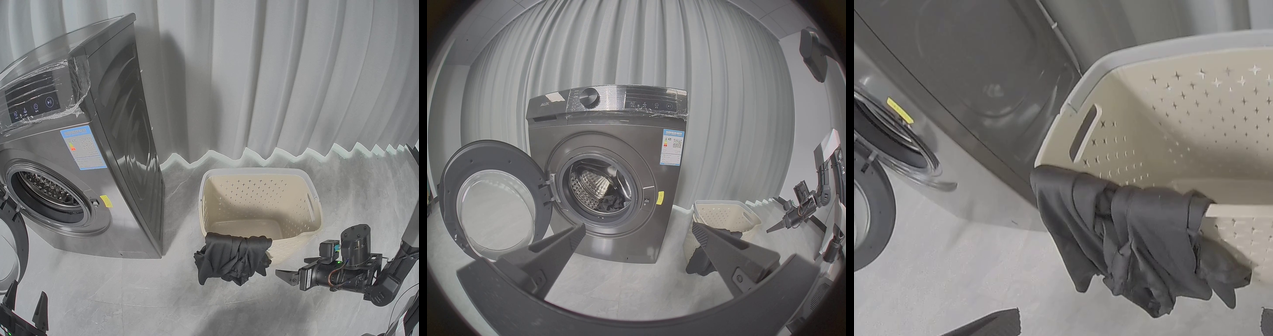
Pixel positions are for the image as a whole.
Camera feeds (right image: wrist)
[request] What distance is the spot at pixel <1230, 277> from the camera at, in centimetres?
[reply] Roughly 26.1 centimetres.
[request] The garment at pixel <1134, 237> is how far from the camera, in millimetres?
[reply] It's roughly 251 millimetres from the lens.
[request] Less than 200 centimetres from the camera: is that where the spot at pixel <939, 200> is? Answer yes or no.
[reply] yes
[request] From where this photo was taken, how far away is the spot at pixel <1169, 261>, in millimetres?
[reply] It's about 253 millimetres away.
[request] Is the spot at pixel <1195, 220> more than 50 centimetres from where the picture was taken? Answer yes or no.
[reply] no
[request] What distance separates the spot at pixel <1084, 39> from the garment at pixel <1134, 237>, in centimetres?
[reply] 68.4 centimetres
